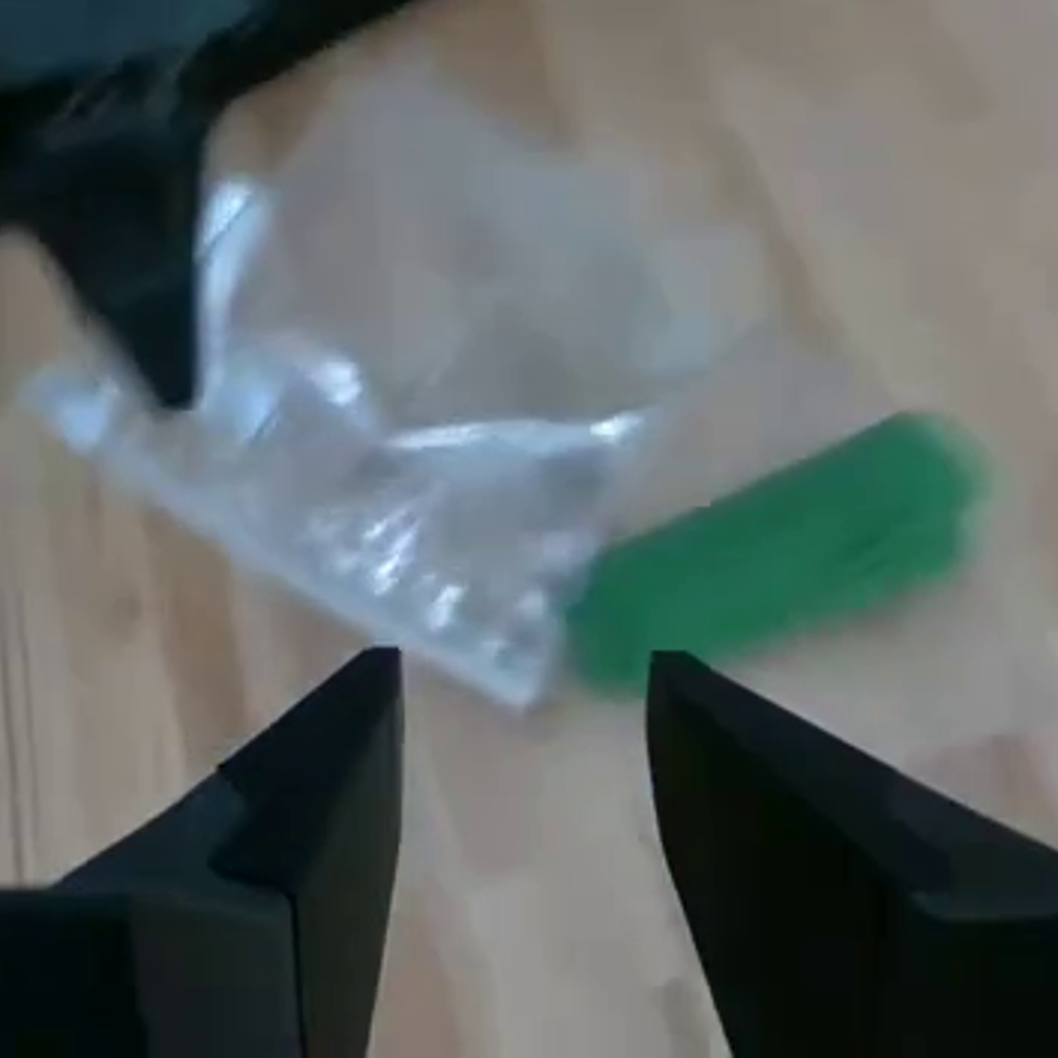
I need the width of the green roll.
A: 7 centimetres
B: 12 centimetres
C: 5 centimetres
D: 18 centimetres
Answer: C
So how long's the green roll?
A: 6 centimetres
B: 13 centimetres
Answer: B
